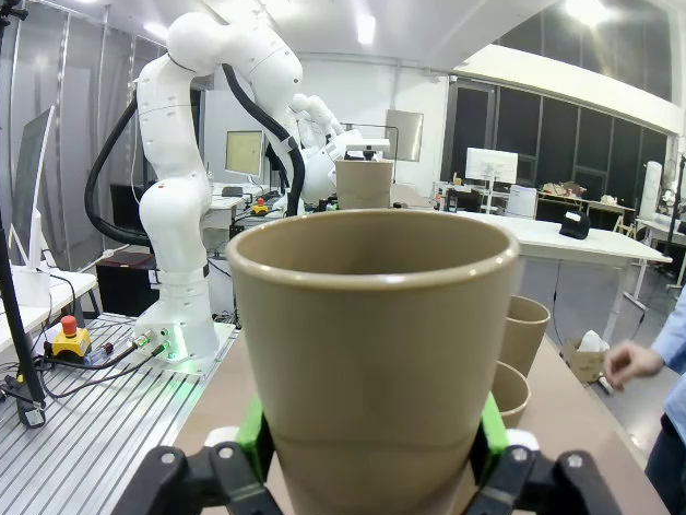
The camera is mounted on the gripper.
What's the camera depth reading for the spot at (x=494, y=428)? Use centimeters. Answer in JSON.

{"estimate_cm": 11.4}

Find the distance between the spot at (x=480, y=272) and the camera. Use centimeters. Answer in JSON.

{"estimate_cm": 8.3}

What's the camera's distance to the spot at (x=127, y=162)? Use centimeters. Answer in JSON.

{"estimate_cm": 433.7}

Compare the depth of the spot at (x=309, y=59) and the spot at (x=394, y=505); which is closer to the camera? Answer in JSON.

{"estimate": "spot at (x=394, y=505)"}

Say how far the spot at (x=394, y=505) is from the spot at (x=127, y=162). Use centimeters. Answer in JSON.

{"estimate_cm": 522.4}

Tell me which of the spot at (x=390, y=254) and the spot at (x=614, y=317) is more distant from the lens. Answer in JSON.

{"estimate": "spot at (x=614, y=317)"}

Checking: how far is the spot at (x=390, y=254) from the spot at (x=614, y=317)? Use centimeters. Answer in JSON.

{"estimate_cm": 265.0}

